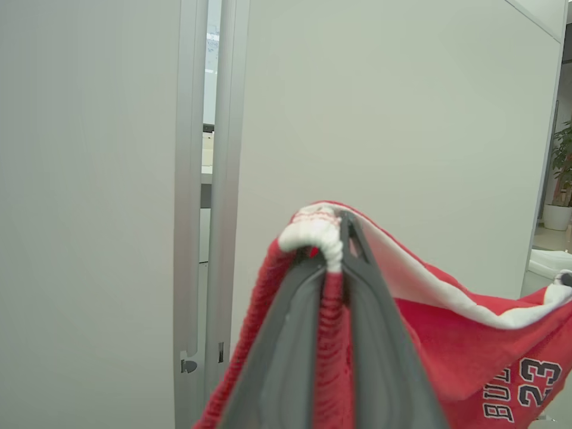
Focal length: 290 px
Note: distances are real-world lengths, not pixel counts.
how far between the spot at pixel (349, 123) and the spot at pixel (502, 199)
=> About 54cm.
Judging from the image, how far is the spot at pixel (232, 50) from the spot at pixel (22, 136)?
=> About 26cm.
Less than 70cm between the lens and the spot at pixel (22, 136)? True or false?
=> True.
Guess how far the spot at pixel (502, 199) is from the lens.
=> About 72cm.
Which is closer to where the photo was taken from, the spot at pixel (349, 123) or the spot at pixel (20, 360)?
=> The spot at pixel (20, 360).
Find the distance between the spot at pixel (19, 119) and the camera.
=> About 33cm.
which is nearer, the spot at pixel (232, 50) or the spot at pixel (390, 18)
=> The spot at pixel (232, 50).
